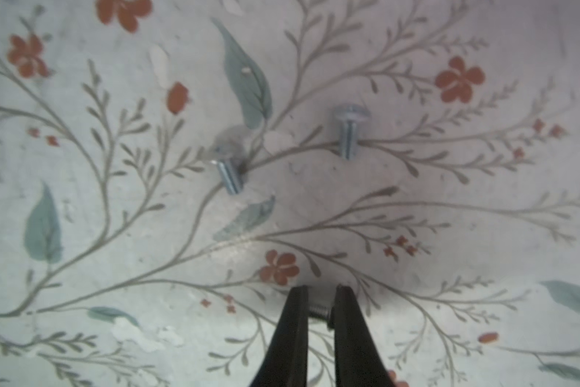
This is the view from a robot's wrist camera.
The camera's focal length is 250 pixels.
Q1. What distance is the small screw near (351,115) from the robot's fingertips?
A1. 6.7 cm

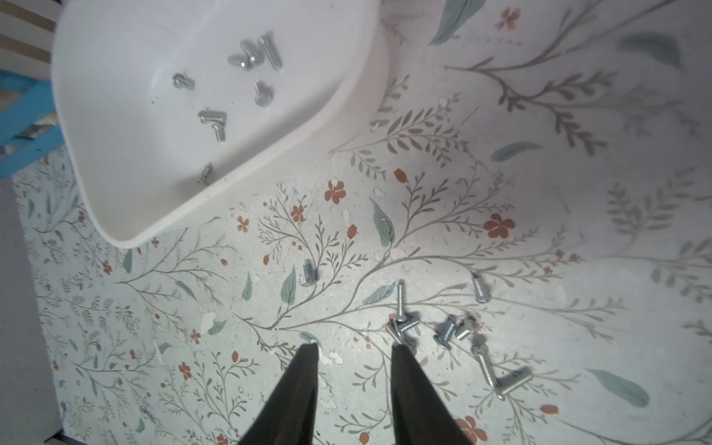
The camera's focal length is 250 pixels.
Q2. What distance is the screw near (483,297) from the robot's fingertips?
A2. 9.0 cm

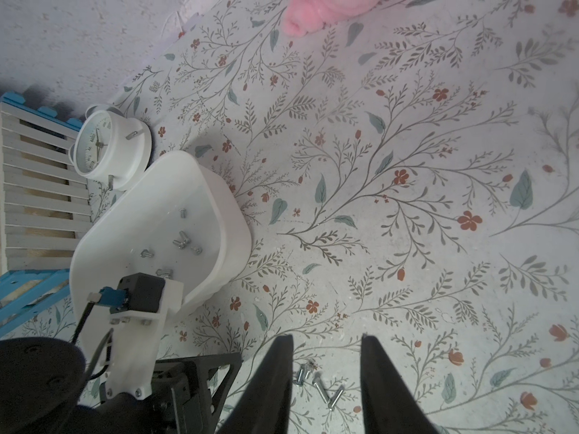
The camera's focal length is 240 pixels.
Q3. What distance is the screw near (317,383) from the robot's fingertips?
A3. 19.7 cm

